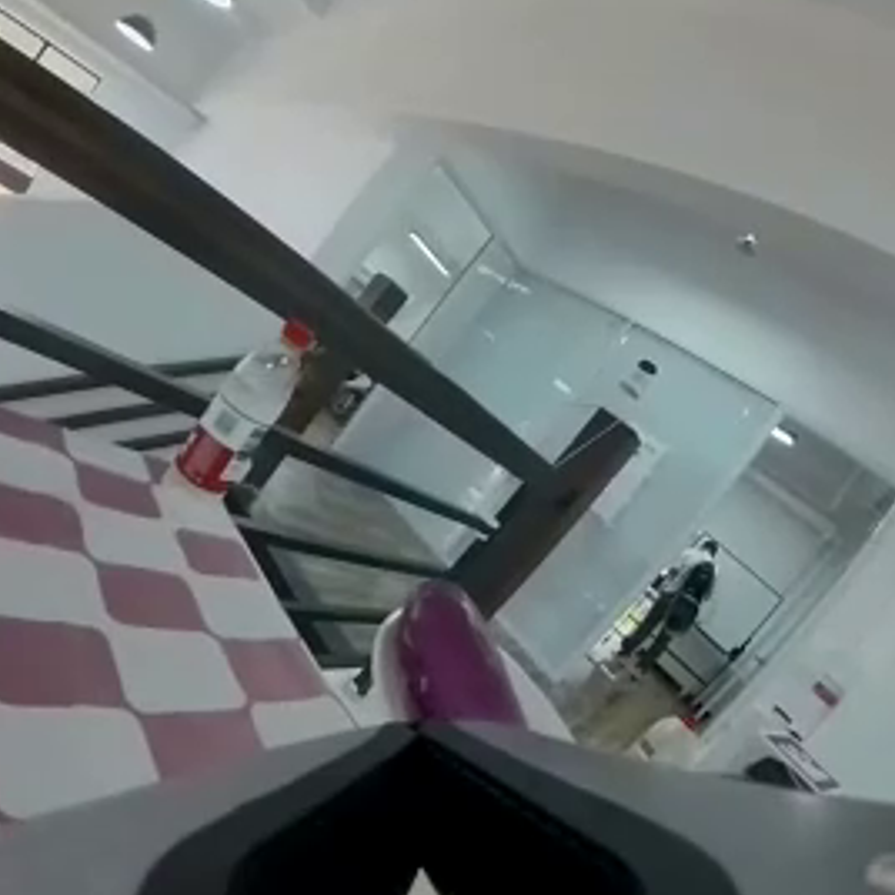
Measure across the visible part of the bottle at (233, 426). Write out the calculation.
True size ≈ 19.8 cm
Edge pixels: (197, 485), (298, 324)
Size in pixels = √((298 - 197)² + (485 - 324)²) = 190 px
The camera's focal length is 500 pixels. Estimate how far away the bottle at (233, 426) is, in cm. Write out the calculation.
Depth = focal length × true size / size in pixels = 500 × 19.8 / 190 = 52.1 cm
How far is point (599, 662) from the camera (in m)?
4.277
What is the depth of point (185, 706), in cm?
31.8
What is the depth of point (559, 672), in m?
3.468
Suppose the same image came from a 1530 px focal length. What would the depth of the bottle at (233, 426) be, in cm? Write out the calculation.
Depth = focal length × true size / size in pixels = 1530 × 19.8 / 190 = 159.4 cm
